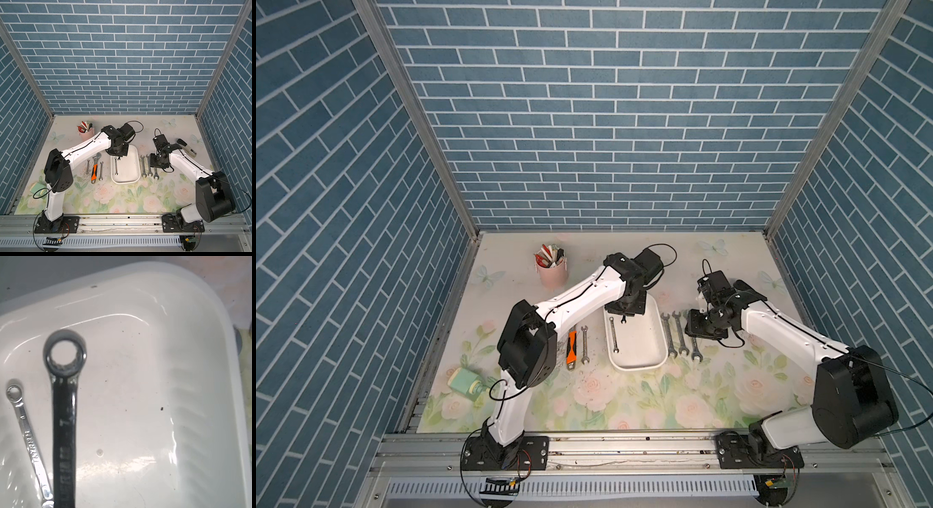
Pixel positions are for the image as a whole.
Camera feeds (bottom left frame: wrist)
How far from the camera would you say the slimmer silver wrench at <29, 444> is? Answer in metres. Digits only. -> 0.187
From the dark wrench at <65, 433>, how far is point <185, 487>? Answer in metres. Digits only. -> 0.188
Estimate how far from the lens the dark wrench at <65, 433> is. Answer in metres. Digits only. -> 0.078
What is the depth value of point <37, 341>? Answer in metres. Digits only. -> 0.176
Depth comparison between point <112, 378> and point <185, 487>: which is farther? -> point <185, 487>
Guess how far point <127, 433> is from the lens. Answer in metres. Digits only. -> 0.210
